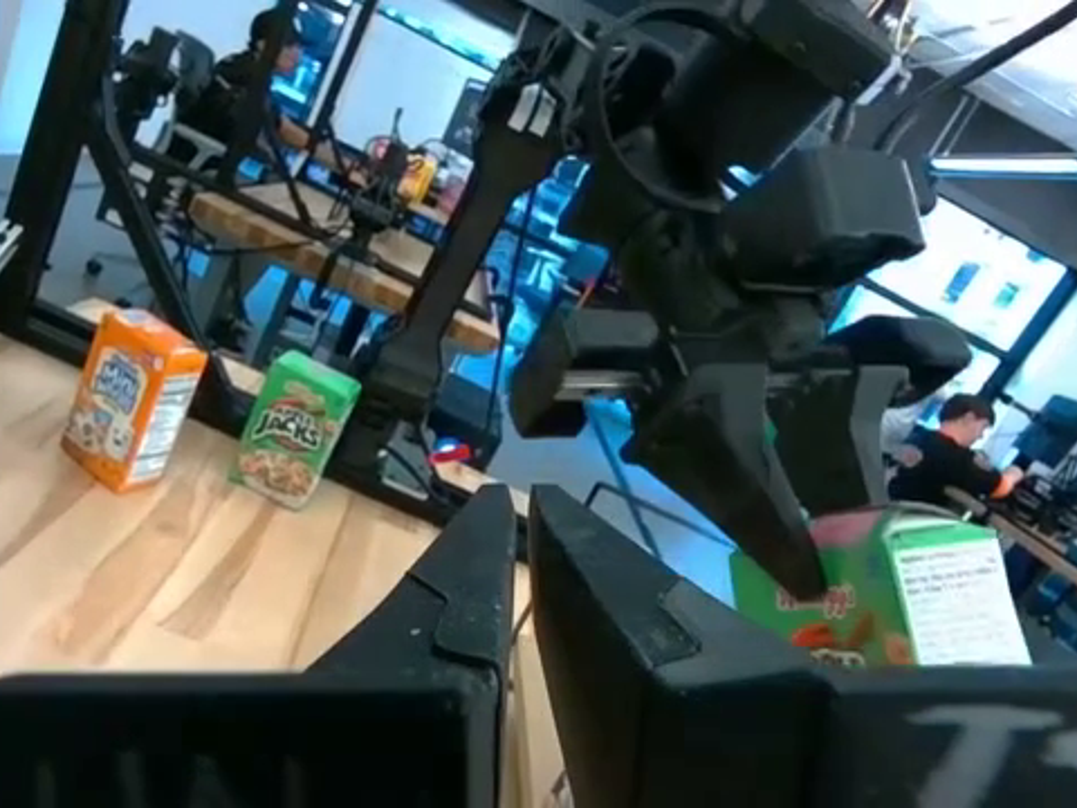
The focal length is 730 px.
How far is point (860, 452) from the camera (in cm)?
25.7
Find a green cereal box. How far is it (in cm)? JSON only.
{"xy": [306, 400], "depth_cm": 62.4}
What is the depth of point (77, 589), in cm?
45.3
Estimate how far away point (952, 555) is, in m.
0.203
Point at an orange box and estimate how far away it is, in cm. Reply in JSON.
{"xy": [142, 371], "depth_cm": 54.0}
